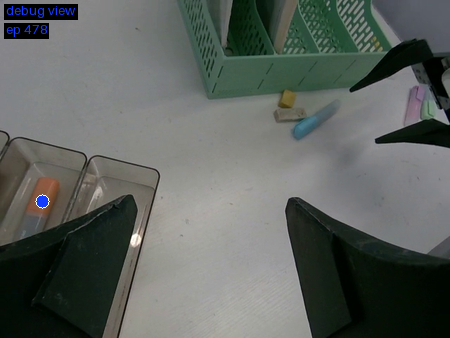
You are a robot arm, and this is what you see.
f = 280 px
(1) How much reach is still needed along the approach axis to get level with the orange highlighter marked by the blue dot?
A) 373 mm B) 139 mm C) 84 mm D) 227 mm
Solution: C)
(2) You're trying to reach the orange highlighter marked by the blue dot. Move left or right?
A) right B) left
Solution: B)
